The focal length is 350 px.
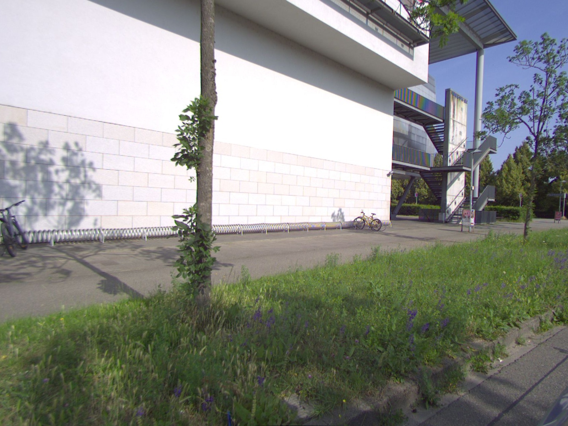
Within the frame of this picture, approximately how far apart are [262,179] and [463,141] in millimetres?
22391

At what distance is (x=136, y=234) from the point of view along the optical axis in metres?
11.2

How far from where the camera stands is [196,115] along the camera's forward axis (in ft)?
11.3

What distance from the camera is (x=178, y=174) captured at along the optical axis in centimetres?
1260

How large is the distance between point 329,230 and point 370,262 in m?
9.36

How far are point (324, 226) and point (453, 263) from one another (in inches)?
422

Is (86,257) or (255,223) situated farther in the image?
(255,223)

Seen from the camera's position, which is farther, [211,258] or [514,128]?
[514,128]

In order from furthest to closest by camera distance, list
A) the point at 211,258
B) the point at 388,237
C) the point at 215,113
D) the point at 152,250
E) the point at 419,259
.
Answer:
the point at 388,237 > the point at 152,250 > the point at 211,258 > the point at 419,259 > the point at 215,113

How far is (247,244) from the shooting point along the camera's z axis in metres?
10.8

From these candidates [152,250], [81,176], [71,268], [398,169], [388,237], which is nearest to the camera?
[71,268]

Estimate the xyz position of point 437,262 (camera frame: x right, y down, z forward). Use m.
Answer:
(3.30, 1.01, 7.45)

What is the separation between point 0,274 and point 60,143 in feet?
16.9

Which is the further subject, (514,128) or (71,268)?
(514,128)

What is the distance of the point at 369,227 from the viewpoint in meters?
19.0

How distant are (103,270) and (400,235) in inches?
476

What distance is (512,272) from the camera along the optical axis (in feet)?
21.1

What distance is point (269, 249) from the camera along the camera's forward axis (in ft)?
33.2

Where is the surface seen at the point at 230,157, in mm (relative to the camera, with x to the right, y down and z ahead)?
(-2090, -2113, 14016)

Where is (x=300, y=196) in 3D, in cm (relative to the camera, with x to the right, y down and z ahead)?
(80, -76, 1669)

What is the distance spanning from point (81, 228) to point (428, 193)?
69.2 m

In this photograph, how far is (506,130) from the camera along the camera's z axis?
491 inches

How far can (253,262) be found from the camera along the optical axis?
7962 millimetres
